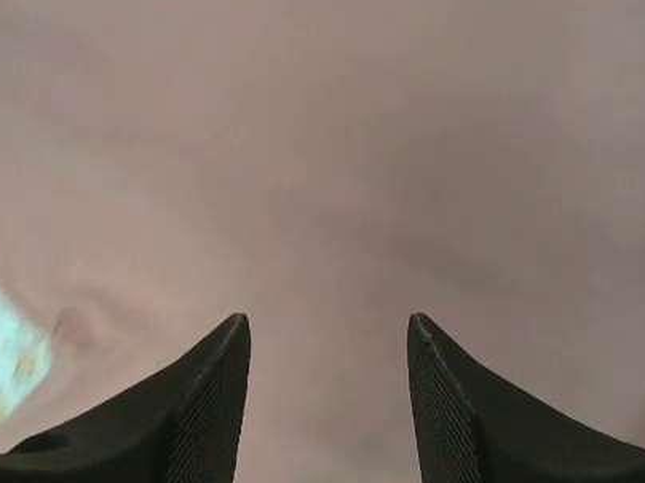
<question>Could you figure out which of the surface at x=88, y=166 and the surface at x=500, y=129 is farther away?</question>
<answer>the surface at x=88, y=166</answer>
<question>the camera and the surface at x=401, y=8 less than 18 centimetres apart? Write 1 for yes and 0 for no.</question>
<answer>0</answer>
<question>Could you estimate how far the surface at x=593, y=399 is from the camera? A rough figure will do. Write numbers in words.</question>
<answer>twenty-three centimetres</answer>
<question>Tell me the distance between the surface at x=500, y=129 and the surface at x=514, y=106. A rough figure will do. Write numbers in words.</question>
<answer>one centimetre</answer>
